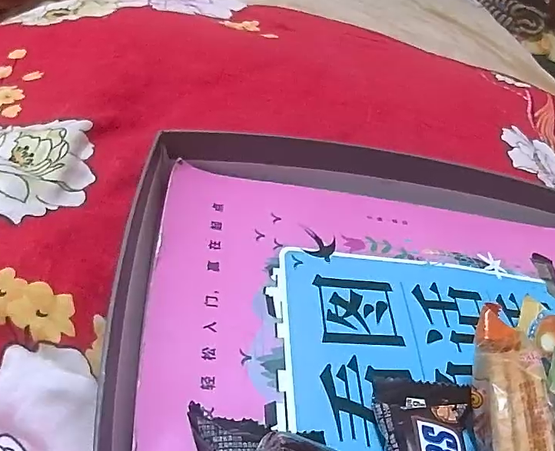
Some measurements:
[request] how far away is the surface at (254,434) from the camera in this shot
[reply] About 0.129 meters
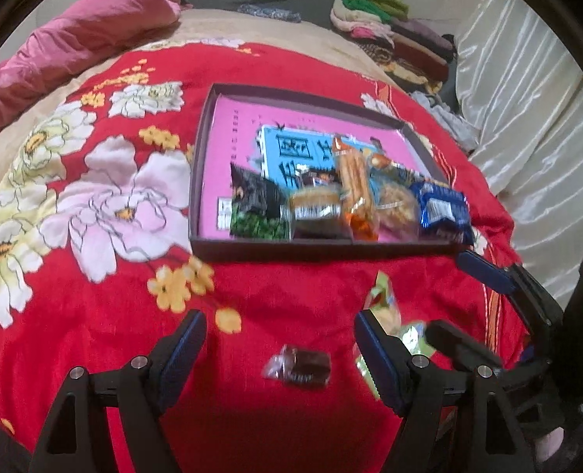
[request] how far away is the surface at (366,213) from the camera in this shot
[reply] About 0.179 meters
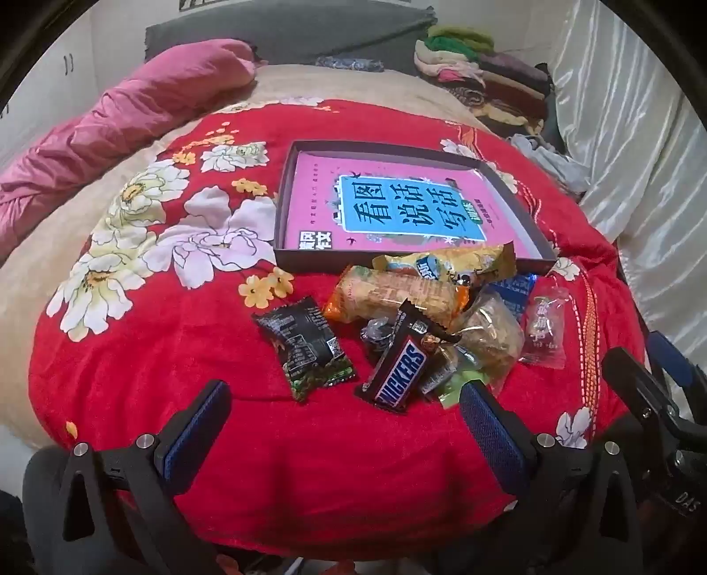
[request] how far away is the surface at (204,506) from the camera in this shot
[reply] About 0.123 meters
